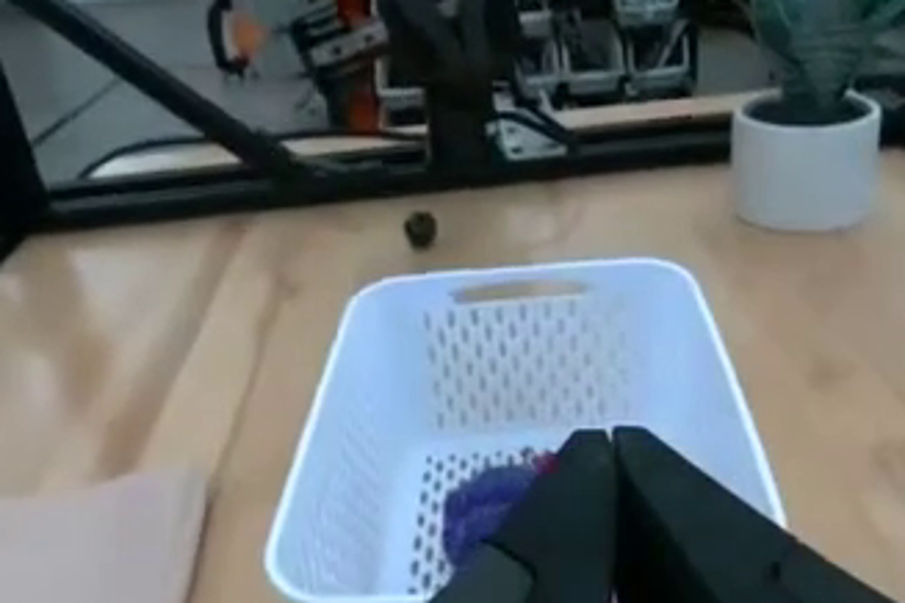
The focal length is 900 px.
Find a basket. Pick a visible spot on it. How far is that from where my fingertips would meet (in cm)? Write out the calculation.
Where the fingertips would meet: pixel (608, 466), depth ≈ 10.9 cm
Basket: pixel (494, 360), depth ≈ 43.0 cm
Ahead = object depth − fingertip depth = 43.0 − 10.9 = 32.1 cm
Right of the fingertips ≈ -2.4 cm
Down from the fingertips ≈ 0.4 cm
Straight-line distance = √(ahead² + right² + down²) = √(32.1² + (-2.4)² + 0.4²) = 32.2 cm
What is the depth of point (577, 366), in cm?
43.2
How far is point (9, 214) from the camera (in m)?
0.724
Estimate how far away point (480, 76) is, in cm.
51.4
